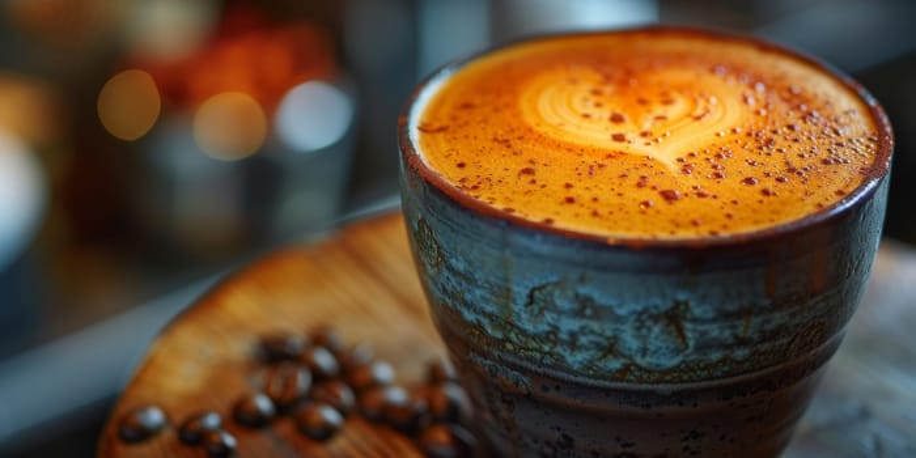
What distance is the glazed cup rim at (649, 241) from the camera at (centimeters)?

26.9 cm

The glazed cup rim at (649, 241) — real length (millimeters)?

85 mm

